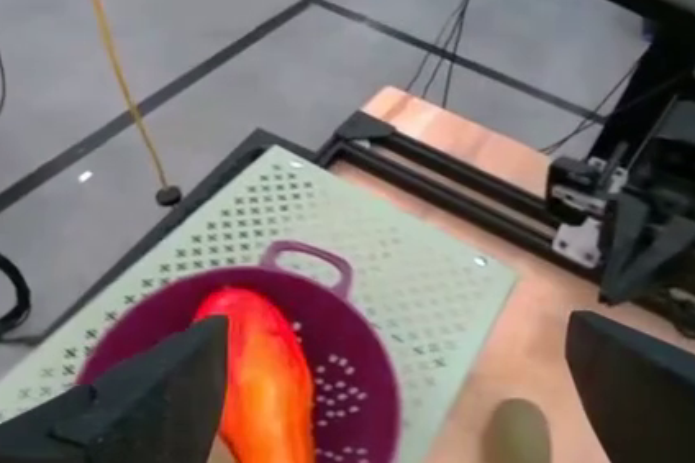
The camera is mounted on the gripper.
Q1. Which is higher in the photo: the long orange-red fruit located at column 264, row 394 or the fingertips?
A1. the fingertips

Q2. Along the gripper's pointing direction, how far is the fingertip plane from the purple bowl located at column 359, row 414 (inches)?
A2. 5.2 in

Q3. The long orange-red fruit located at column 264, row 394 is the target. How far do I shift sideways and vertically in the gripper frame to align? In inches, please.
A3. left by 1.9 in / down by 3.7 in

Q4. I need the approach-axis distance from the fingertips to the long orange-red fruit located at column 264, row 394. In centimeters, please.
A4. 10.6 cm

